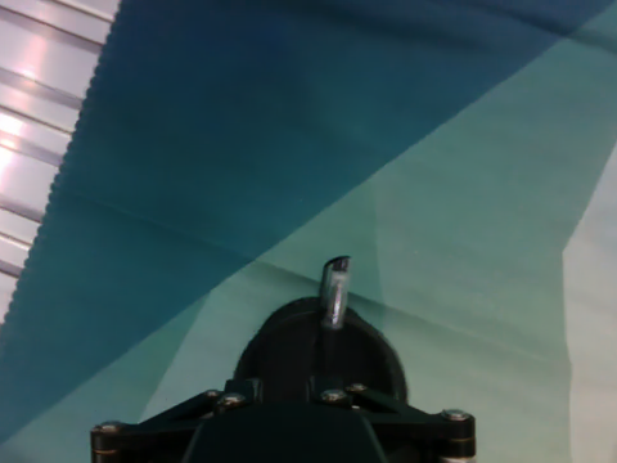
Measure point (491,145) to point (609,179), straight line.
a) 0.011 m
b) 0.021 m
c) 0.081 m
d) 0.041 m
c
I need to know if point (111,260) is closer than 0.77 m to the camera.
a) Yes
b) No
a
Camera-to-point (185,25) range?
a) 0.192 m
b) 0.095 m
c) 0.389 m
c
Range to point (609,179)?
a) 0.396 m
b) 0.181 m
a
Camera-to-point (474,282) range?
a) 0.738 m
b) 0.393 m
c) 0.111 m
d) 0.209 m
b
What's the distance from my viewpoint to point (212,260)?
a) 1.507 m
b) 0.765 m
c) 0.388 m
c
